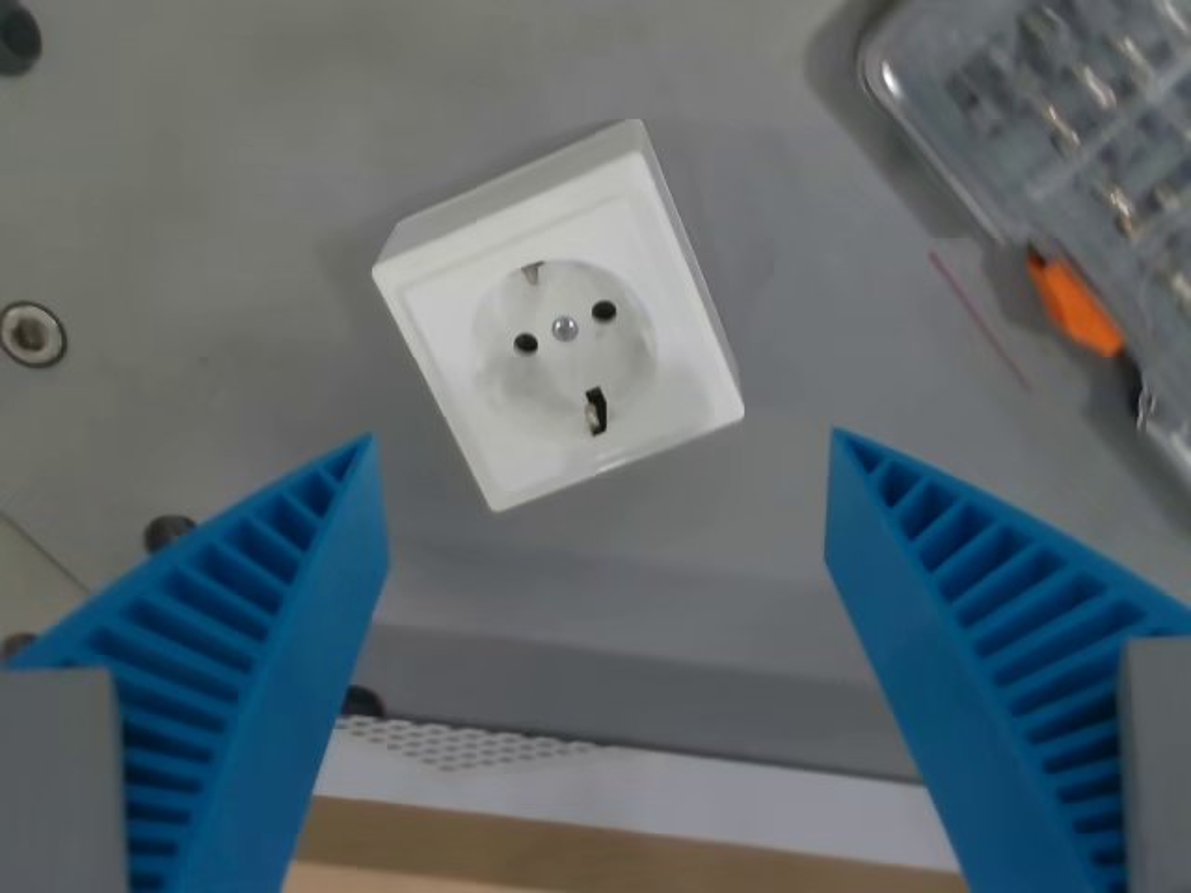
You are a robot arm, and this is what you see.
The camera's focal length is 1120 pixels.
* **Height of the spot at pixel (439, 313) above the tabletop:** 2 inches
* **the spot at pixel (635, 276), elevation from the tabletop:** 2 inches
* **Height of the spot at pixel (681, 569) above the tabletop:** 0 inches
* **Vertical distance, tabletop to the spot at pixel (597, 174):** 2 inches
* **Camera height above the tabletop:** 11 inches
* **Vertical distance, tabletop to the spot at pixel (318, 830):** 2 inches
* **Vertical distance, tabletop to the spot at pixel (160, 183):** 0 inches
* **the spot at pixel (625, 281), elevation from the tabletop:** 2 inches
